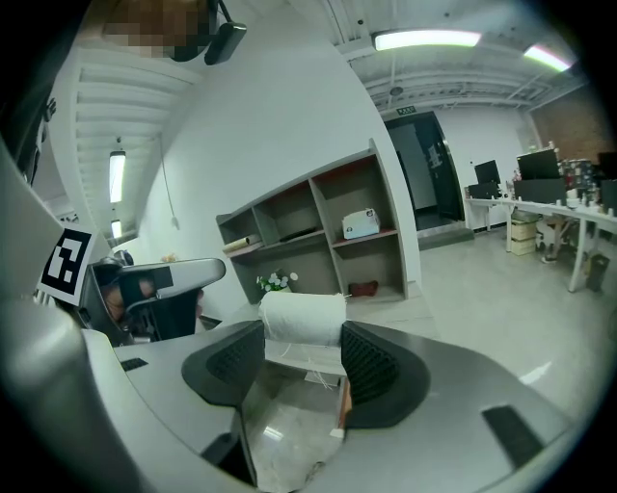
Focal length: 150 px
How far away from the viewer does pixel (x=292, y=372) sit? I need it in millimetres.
764
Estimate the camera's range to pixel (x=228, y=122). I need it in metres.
0.681
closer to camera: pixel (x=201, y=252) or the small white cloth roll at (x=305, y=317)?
small white cloth roll at (x=305, y=317)
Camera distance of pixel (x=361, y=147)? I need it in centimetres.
50.3
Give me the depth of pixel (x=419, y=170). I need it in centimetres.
261.3
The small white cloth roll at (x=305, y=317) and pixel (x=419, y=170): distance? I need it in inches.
160.5
